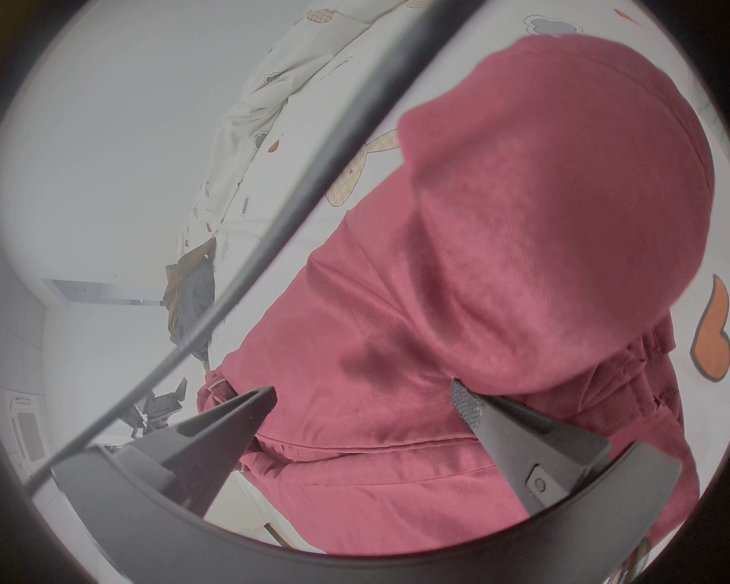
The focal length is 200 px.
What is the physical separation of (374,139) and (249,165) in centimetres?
40.3

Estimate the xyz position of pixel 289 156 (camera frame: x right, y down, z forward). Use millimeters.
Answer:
(-90, -165, 201)

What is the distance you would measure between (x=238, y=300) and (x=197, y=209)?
832mm

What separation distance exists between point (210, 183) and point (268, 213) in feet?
1.489

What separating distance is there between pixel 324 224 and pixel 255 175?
0.286 metres

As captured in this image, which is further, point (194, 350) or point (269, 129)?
point (194, 350)

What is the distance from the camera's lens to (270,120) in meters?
0.289

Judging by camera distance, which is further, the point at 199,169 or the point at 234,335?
the point at 199,169

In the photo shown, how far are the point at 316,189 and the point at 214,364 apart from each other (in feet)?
1.978

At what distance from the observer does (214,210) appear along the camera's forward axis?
53.2cm

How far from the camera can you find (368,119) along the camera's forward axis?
11.9 centimetres

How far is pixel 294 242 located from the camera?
174 millimetres

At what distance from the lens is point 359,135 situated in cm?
12.5

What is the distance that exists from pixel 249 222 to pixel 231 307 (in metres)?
0.168

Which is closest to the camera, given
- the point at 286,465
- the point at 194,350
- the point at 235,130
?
the point at 286,465

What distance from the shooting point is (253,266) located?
25.1 centimetres

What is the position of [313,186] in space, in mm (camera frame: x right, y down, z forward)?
(-44, -93, 158)

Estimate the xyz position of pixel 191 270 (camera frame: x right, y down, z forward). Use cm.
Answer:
(-57.5, -7.2, 52.3)

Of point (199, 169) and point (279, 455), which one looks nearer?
point (279, 455)

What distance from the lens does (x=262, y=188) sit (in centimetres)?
25.9

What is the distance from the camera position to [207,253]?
56.8 centimetres

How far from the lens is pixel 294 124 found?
8.24 inches

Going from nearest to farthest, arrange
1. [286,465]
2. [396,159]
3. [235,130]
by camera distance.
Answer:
[396,159], [286,465], [235,130]
